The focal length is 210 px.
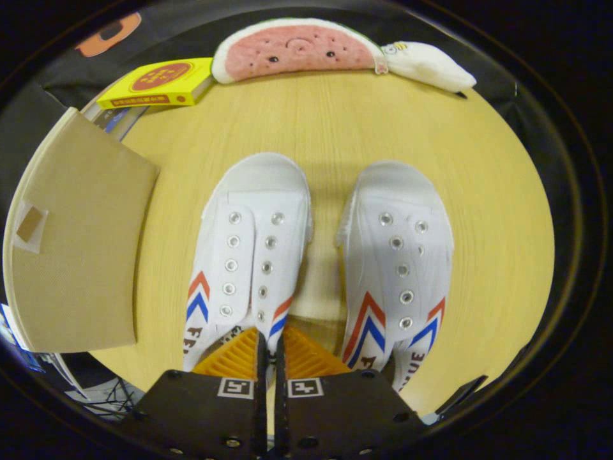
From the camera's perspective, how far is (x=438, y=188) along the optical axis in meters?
0.18

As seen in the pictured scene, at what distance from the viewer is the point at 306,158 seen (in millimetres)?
192

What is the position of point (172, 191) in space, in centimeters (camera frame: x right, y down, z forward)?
(-14.8, -5.1, 19.2)

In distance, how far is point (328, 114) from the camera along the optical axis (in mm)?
213

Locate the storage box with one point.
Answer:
[78,249]

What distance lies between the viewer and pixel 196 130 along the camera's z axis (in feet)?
0.72

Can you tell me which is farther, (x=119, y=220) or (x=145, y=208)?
(x=145, y=208)

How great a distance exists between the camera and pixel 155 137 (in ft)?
0.73

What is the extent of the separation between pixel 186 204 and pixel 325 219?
0.14 metres

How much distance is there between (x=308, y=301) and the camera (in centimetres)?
15.3

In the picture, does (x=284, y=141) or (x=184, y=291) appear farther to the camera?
(x=284, y=141)

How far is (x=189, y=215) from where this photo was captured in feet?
0.60

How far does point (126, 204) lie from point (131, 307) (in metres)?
0.14

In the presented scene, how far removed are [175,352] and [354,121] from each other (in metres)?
0.36

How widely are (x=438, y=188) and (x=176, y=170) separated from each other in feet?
0.97

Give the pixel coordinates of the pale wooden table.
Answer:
(347,127)

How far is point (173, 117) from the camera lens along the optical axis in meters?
0.23

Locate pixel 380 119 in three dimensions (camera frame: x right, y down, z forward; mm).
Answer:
(99, -157, 210)

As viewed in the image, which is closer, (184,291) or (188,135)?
(184,291)
